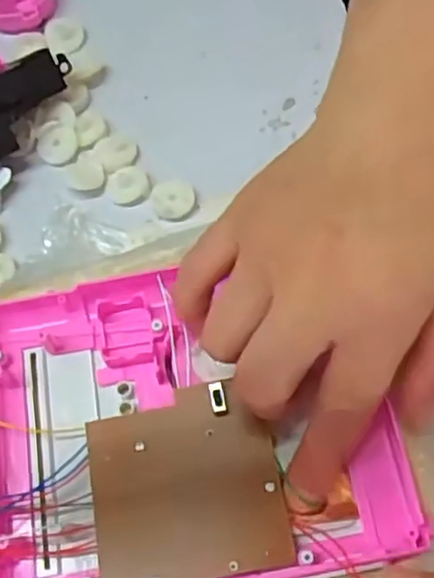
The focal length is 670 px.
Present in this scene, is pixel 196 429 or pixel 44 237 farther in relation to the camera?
pixel 44 237

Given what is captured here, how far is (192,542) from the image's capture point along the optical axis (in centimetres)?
24.9

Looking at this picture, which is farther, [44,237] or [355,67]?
[44,237]

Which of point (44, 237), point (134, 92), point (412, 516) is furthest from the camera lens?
point (134, 92)

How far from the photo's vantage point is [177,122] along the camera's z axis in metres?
0.39

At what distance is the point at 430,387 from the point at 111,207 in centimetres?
19.5

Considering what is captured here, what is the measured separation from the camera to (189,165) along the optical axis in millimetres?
367

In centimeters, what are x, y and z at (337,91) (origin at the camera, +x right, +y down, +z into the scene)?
(4.5, -7.3, 24.8)

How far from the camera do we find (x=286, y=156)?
0.822 ft

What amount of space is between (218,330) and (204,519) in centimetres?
7.4

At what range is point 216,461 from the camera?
261 mm

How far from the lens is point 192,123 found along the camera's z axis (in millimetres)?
384

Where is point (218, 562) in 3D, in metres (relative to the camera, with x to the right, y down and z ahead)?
(0.000, 0.102, 0.245)

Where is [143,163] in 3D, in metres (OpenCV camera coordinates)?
(-0.041, -0.069, 0.371)

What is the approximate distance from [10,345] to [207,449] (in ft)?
0.33

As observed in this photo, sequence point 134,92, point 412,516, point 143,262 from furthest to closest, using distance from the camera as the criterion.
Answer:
1. point 134,92
2. point 143,262
3. point 412,516

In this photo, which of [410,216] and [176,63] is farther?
[176,63]

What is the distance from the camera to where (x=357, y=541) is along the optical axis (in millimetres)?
251

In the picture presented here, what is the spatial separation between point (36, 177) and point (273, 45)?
16.2 centimetres

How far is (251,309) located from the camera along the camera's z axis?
23.7 centimetres

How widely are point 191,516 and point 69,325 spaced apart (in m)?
0.10

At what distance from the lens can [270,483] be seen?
25.5 centimetres

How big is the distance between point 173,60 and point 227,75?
0.04 metres
